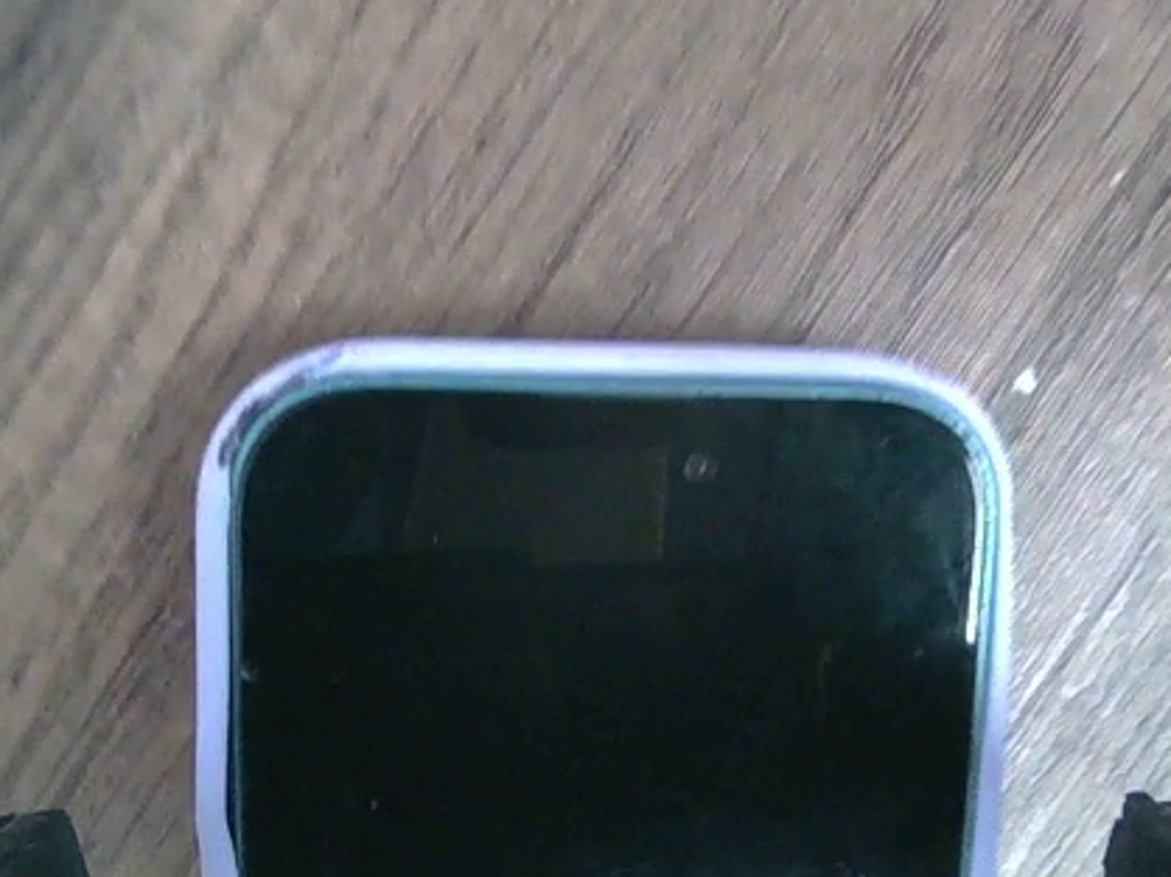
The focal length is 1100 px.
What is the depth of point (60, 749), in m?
0.114
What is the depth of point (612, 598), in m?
0.104
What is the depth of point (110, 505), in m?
0.111
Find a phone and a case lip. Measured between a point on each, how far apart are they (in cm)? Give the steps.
Phone: pixel (606, 645), depth ≈ 10.4 cm
Case lip: pixel (536, 365), depth ≈ 10.1 cm
Offset in the image plane ≈ 2.7 cm
Depth offset = 10.4 − 10.1 = 0.3 cm
Straight-line distance = √(offset in the image plane² + depth offset²) = √(2.7² + 0.3²) = 2.7 cm
